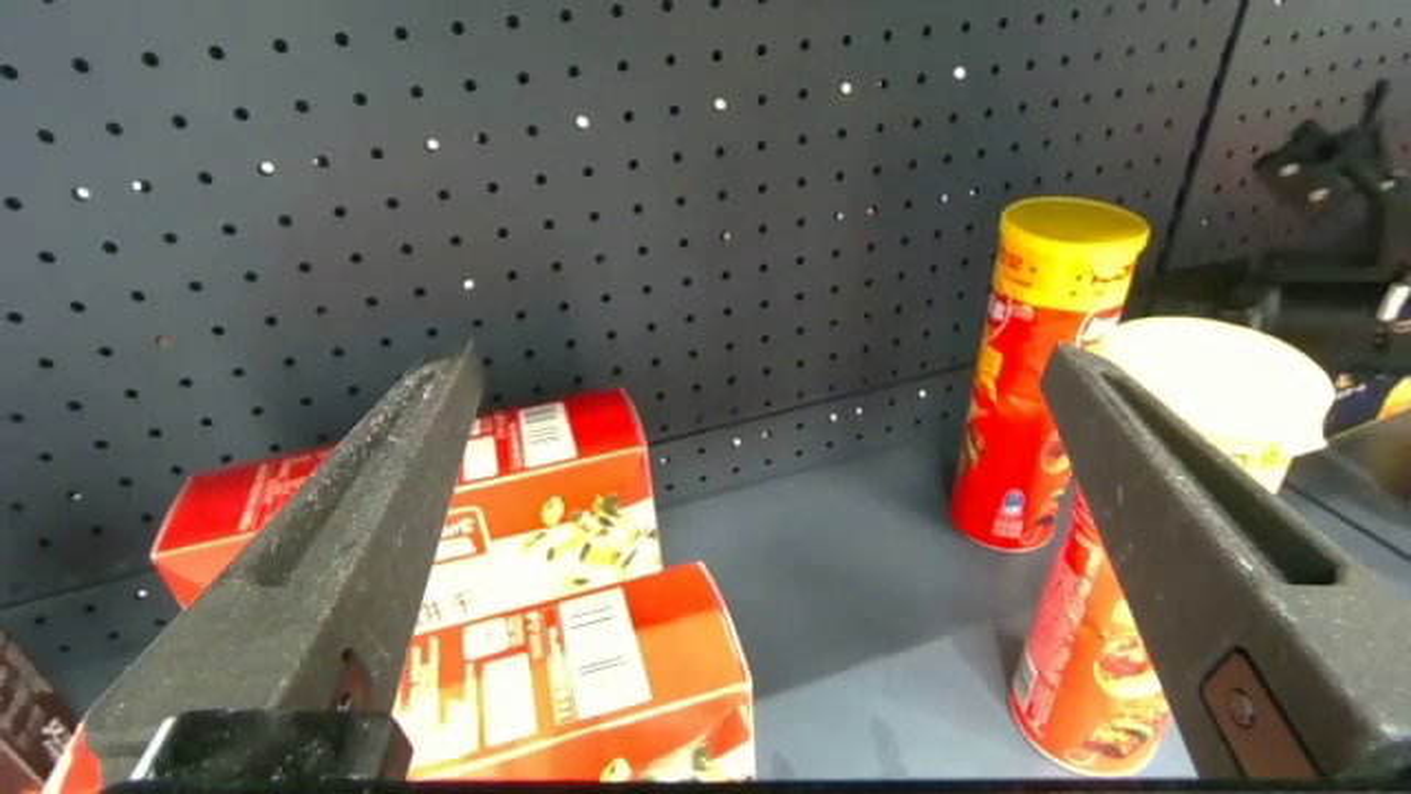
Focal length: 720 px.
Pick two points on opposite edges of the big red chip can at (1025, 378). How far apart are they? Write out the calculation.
Real size ~ 21.7 cm
Edge pixels: (973, 539), (1083, 200)
Size in pixels = sqrt((1083 - 973)**2 + (539 - 200)**2) = 356 px
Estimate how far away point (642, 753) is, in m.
0.231
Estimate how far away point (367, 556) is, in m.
0.082
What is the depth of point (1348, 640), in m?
0.070
